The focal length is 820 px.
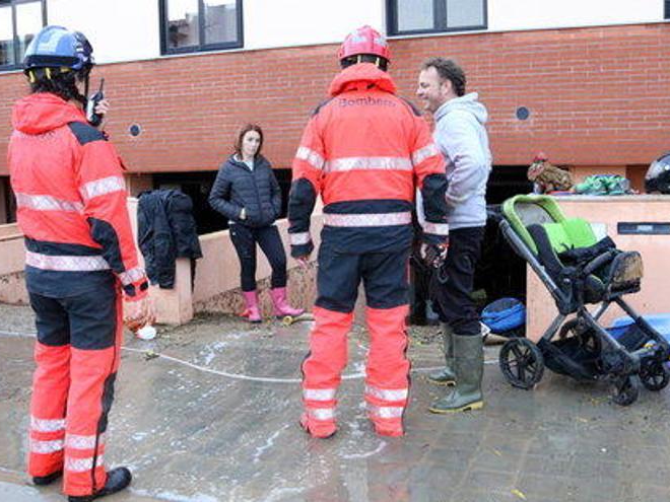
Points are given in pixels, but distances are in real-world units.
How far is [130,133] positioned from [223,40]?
6.63ft

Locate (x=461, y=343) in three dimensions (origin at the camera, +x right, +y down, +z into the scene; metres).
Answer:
(0.75, 0.55, 4.89)

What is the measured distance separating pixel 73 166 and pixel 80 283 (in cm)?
54

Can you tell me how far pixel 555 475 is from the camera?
396cm

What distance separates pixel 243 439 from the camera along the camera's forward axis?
14.9ft

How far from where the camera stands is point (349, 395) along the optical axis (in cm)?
529

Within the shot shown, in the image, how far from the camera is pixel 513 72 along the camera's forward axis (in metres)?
9.95

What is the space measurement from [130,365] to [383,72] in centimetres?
305

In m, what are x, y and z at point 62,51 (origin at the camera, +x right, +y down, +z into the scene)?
(-1.28, -0.94, 3.84)

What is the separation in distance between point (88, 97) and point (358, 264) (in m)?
1.65

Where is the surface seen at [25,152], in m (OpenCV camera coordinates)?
(-1.43, -0.46, 3.78)

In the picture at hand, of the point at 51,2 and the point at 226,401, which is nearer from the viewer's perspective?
the point at 226,401

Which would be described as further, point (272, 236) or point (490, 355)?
point (272, 236)

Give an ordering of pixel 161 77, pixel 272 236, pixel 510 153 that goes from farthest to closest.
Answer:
pixel 161 77 > pixel 510 153 > pixel 272 236

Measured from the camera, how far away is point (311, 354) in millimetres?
4487

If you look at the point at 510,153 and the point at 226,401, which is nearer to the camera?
the point at 226,401

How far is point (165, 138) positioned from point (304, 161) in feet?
26.7

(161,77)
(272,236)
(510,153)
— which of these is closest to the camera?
(272,236)

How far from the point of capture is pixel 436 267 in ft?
15.3

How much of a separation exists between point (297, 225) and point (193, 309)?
345 centimetres

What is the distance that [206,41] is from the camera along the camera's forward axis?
11.9 m

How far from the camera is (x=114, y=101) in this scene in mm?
12385

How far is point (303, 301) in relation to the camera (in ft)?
33.2
